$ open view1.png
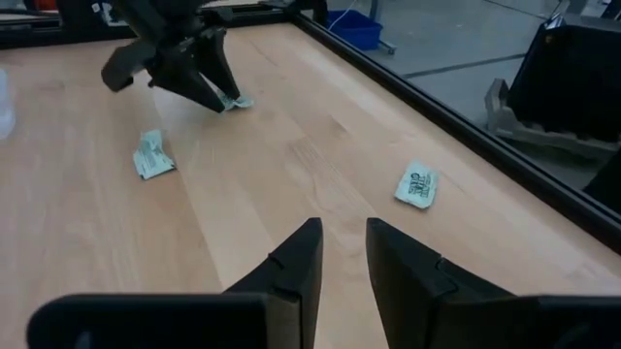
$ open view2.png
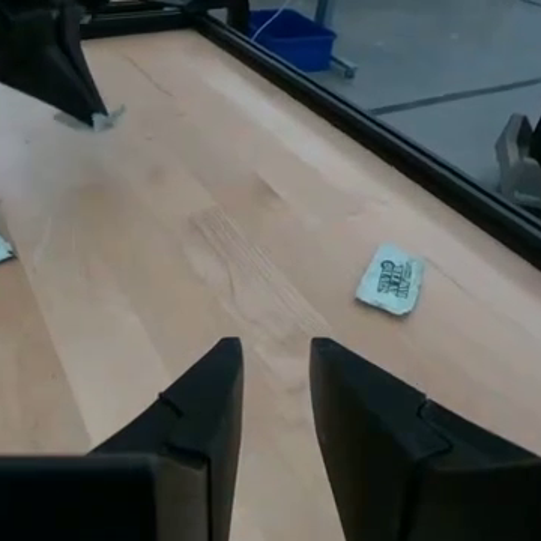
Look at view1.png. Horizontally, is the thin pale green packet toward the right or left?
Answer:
right
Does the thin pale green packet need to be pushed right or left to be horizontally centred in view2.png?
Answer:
left
